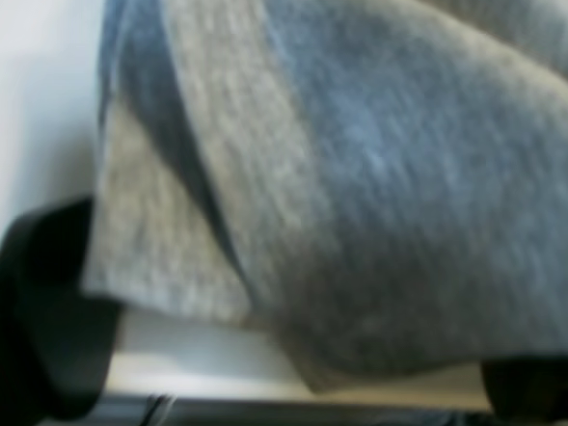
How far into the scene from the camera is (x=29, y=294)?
0.07m

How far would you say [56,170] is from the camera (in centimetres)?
12.8

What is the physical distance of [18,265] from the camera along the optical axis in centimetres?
7.0

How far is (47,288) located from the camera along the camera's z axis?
0.08m

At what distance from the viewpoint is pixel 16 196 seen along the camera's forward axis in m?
0.13
